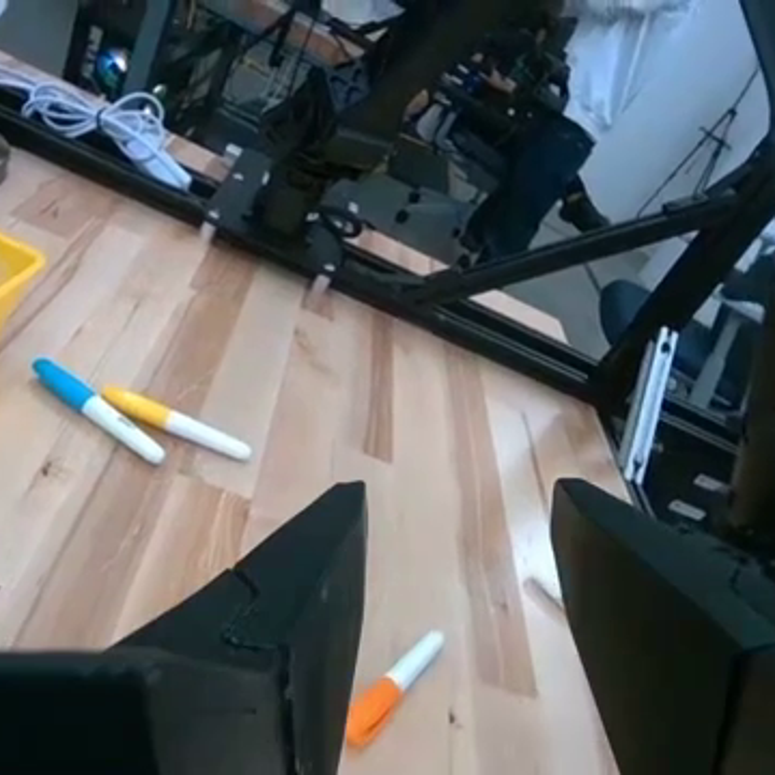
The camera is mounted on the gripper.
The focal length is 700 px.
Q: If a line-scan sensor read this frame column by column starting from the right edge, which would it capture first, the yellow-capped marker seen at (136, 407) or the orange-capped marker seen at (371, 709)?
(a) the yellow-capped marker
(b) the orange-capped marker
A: (b)
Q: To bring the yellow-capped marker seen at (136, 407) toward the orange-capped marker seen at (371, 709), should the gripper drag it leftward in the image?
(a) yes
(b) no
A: (b)
